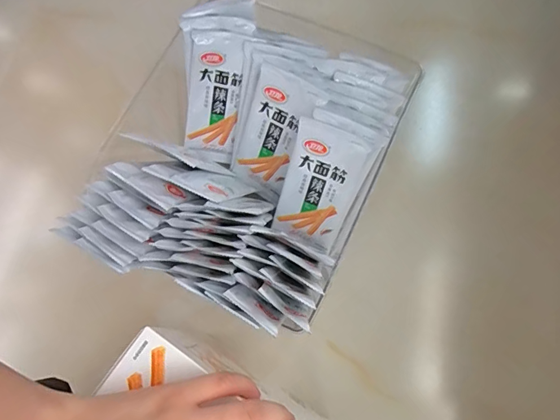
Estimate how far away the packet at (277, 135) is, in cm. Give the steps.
Edges: (295, 75), (246, 177)
True size ≈ 12.9 cm
Size in pixels = √((295 - 246)² + (177 - 75)²) = 113 px
Focal length ≈ 410 px
Distance from the camera = focal length · true size / size in pixels = 410 · 12.9 / 113 = 46.8 cm
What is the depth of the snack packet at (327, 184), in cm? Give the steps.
Edges: (343, 130), (311, 244)
True size ≈ 12.8 cm
Size in pixels = √((343 - 311)² + (244 - 130)²) = 118 px
Distance from the camera = focal length · true size / size in pixels = 410 · 12.8 / 118 = 44.5 cm
